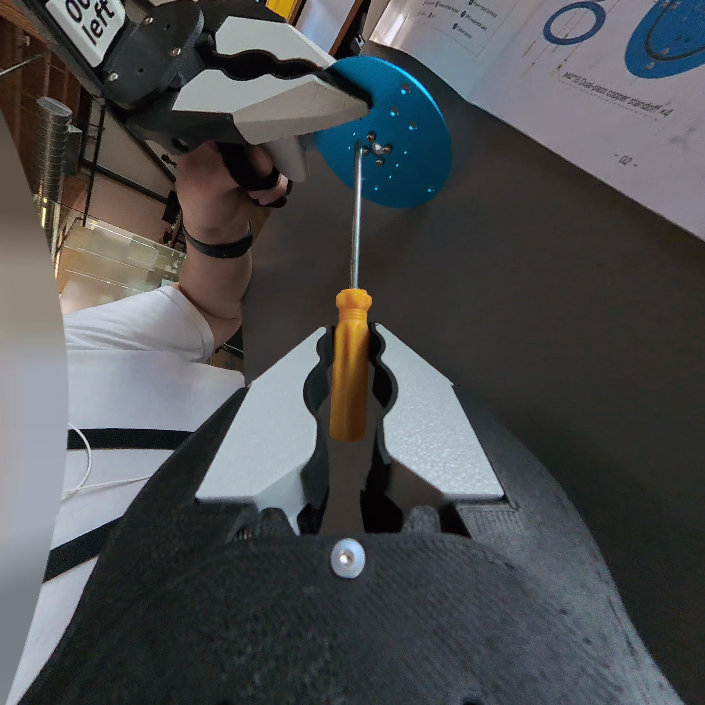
**Question:** Point <437, 55> or the screwdriver at <349, 366>, which one's closer?
**Answer:** screwdriver at <349, 366>

**Question:** Point <700, 574> or the thin blue disc at <397, 129>, which one's closer?
**Answer:** point <700, 574>

**Question:** Point <703, 110> or point <158, 112>, which one's closer?
**Answer:** point <703, 110>

**Question:** Point <54, 204> or point <260, 130>, which one's closer?
**Answer:** point <260, 130>

**Question:** From this vantage point, how far off is point <676, 363>? [cm] No need to be exact. Number only.
**Answer:** 8

**Question:** Judging from the image, how far is point <703, 110> from the screwdriver at <349, 366>? [cm] No need to be exact. Number only.
**Answer:** 14

